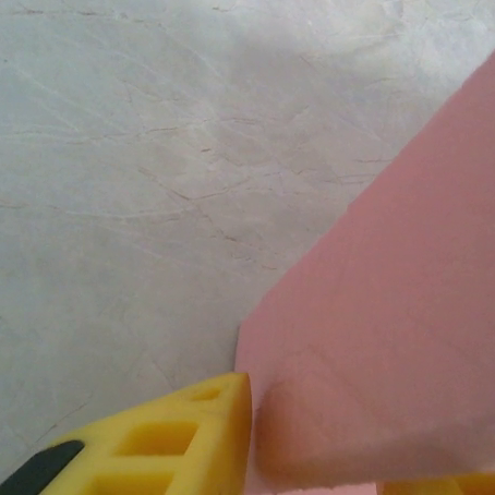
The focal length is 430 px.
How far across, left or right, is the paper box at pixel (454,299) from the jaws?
1.6 cm right
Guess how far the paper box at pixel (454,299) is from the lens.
about 5.0 cm
